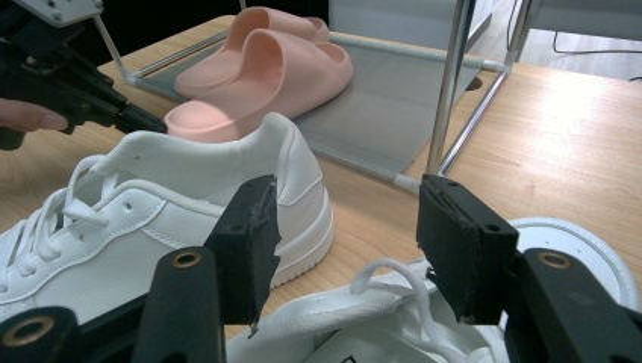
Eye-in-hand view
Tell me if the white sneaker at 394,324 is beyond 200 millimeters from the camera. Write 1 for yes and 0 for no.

0

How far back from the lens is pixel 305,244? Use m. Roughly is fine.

0.22 meters from the camera.

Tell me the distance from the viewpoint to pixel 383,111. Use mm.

Somewhere near 376 millimeters.

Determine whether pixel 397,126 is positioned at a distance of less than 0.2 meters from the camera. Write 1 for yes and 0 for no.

0

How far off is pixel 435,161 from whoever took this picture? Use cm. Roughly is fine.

Roughly 25 centimeters.

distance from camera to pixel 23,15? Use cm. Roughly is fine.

Pixel 23,15 sits about 23 centimeters away.

